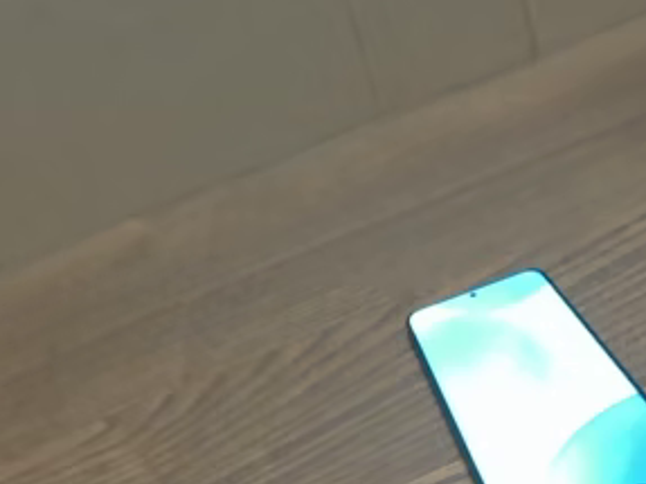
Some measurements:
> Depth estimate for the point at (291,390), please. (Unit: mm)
About 377 mm.
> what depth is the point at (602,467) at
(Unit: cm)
About 27.7 cm.
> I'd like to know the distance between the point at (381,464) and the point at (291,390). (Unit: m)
About 0.074 m.
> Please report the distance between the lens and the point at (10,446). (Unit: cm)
About 40.8 cm.
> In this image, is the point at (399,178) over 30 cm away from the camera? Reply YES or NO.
YES.
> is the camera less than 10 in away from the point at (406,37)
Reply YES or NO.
NO.
